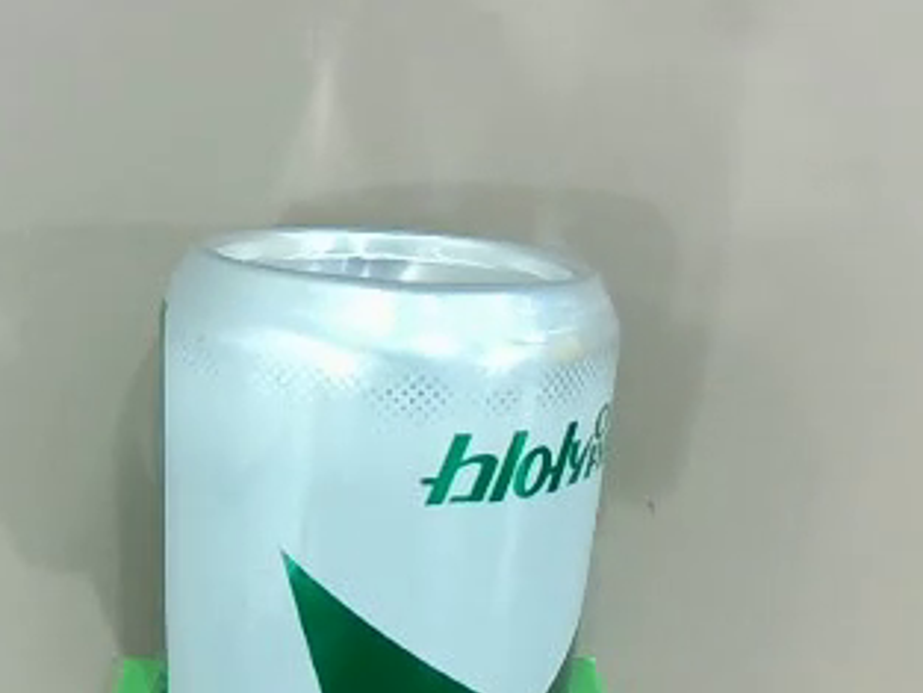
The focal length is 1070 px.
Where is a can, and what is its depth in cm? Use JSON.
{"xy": [381, 393], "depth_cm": 10.1}
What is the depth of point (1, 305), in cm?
14.5
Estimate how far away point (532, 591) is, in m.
0.112
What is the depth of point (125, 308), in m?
0.147
